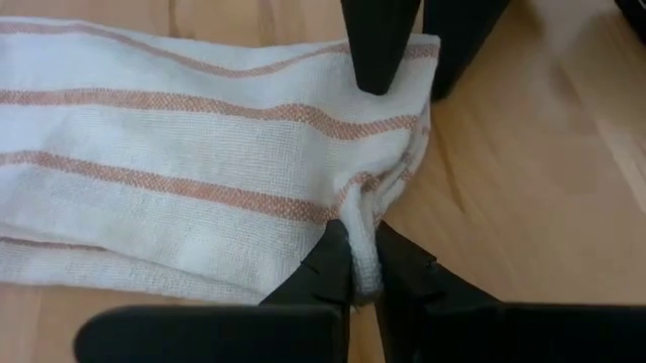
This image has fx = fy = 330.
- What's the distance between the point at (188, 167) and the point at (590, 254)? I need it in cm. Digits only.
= 15.8
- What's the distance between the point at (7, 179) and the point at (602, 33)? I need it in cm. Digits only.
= 27.2
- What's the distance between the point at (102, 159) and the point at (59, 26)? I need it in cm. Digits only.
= 7.3
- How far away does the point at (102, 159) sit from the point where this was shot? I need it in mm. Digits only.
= 127
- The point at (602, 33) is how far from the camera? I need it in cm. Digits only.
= 16.4
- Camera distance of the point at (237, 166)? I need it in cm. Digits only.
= 12.2
